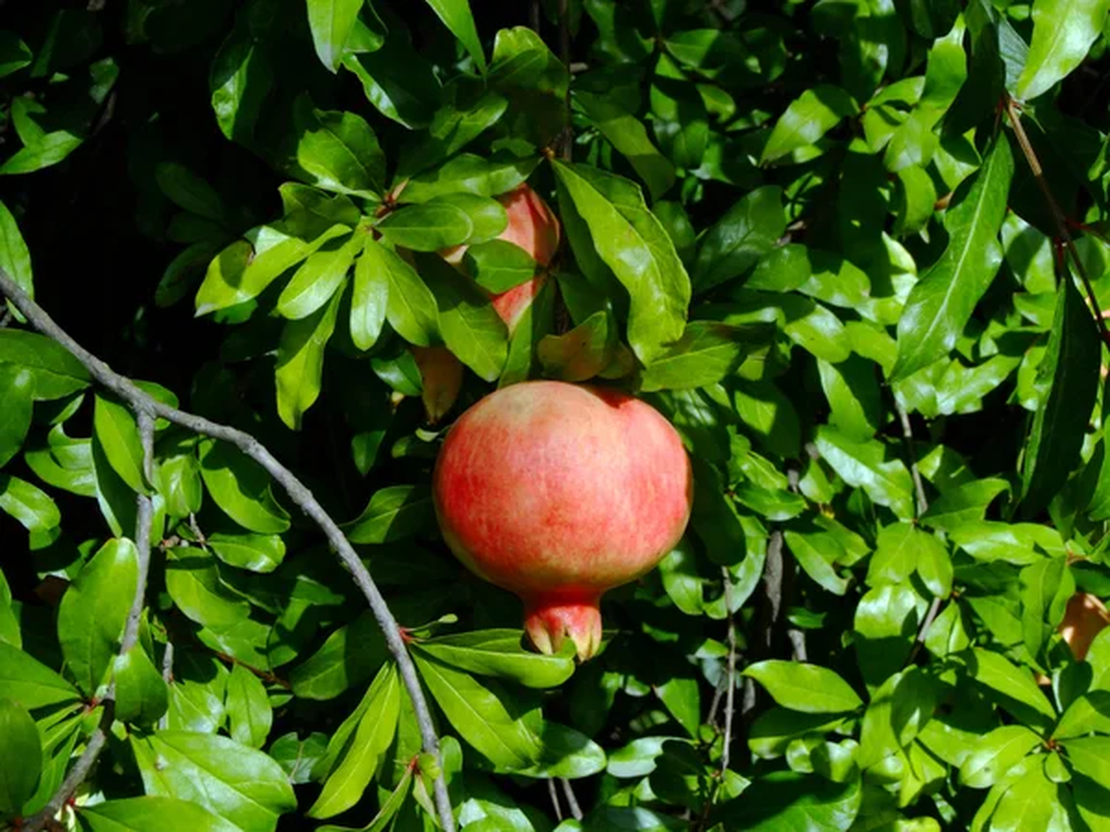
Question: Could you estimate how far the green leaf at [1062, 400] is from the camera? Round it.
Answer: 64 centimetres

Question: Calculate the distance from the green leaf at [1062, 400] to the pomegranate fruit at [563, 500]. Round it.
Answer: 17 centimetres

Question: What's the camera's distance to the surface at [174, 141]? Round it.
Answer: 79 centimetres

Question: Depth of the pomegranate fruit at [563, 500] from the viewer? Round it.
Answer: 63 centimetres

